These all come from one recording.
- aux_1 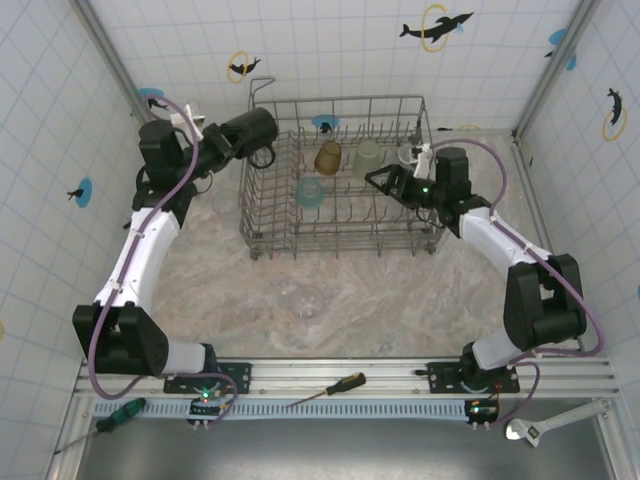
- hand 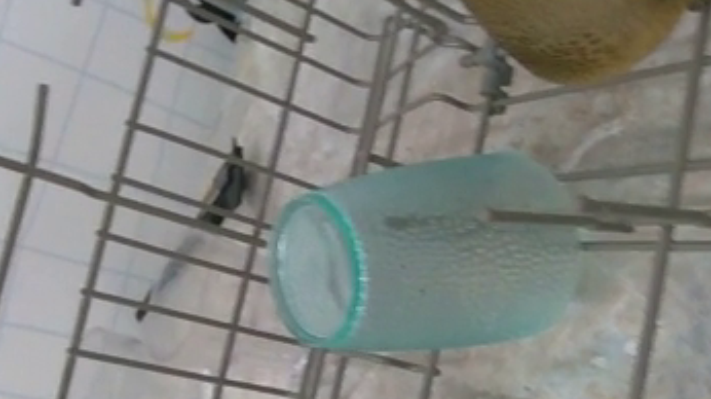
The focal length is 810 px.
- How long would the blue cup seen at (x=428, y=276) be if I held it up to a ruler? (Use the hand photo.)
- 115 mm
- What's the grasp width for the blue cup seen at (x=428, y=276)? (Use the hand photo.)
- 67 mm
